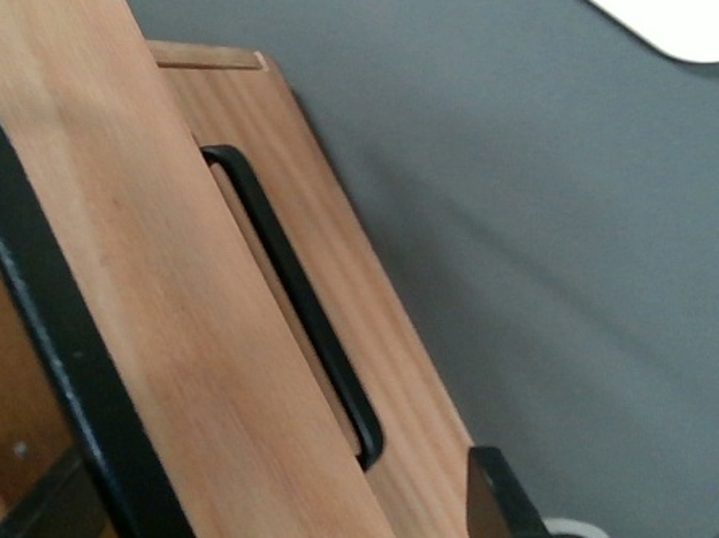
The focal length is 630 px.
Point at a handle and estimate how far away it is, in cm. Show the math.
Pixel: (223, 155)
Edges: (220, 146), (378, 457)
Size in the image = √((378 − 220)² + (457 − 146)²) = 349 px
Real size ≈ 16.0 cm
Distance from the camera = focal length × real size / size in the image = 630 × 16.0 / 349 = 28.9 cm
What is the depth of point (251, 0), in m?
0.417
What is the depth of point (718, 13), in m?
0.278
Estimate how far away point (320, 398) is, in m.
0.225
